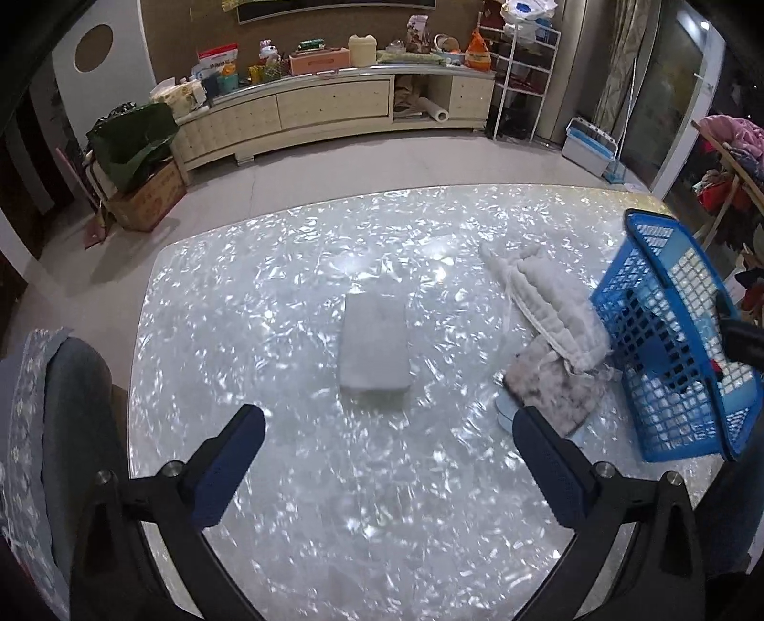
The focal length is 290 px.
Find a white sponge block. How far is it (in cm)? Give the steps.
Position in the image: (375, 347)
Opposite edges: (340, 342), (407, 341)
Span in pixels = √((407 - 340)² + (342 - 341)²) = 67 px
Real span ≈ 5.9 cm
Distance = focal length × real span / span in pixels = 290 × 5.9 / 67 = 25.5 cm
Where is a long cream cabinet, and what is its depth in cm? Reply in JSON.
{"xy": [325, 110], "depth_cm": 113.9}
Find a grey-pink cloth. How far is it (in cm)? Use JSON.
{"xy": [554, 387], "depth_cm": 23.9}
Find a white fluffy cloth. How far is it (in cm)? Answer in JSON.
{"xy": [545, 296], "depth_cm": 28.4}
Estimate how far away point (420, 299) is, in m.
0.305
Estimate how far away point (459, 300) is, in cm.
30.5
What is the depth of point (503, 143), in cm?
142.7
